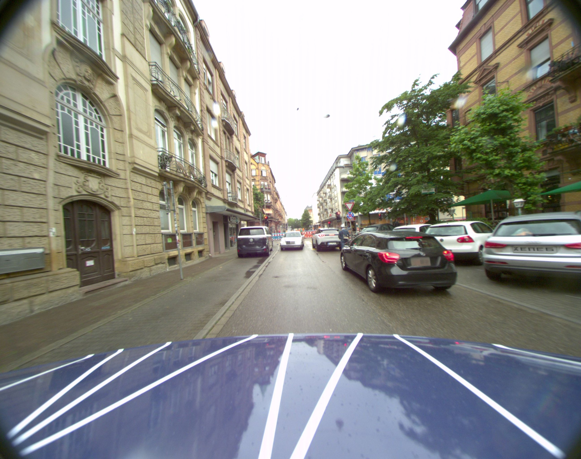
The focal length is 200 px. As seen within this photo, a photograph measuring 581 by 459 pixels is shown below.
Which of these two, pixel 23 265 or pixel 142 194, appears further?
pixel 142 194

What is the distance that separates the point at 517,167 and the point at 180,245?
16723 mm

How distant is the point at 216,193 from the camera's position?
15.2m

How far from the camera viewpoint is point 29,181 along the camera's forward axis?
4396 millimetres

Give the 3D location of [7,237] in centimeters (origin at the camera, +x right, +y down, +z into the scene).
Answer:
(-556, 11, 400)

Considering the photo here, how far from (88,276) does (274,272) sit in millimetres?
5653

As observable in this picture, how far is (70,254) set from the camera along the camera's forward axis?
5.44m

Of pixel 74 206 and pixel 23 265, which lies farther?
pixel 74 206

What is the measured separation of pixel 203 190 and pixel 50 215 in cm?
768

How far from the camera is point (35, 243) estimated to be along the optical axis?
4.42 metres

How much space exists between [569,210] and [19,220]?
21049 millimetres

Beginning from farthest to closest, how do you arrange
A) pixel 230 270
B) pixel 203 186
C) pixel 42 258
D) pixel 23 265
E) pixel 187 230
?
pixel 203 186 > pixel 187 230 > pixel 230 270 > pixel 42 258 > pixel 23 265

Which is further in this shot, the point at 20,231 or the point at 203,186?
the point at 203,186

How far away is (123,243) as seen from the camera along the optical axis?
6873 millimetres

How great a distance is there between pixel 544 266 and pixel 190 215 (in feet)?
42.3

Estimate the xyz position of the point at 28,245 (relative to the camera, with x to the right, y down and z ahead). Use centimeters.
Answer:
(-556, 29, 431)

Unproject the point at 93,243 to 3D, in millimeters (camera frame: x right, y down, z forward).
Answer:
(-5915, 350, 6093)

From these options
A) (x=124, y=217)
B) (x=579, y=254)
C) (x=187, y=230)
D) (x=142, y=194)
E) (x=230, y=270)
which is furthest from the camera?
(x=187, y=230)

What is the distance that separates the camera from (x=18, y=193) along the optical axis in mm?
4180

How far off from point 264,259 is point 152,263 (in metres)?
5.69

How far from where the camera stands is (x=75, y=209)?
563 cm

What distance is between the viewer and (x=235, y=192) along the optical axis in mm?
20112

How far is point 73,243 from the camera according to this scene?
5.53m
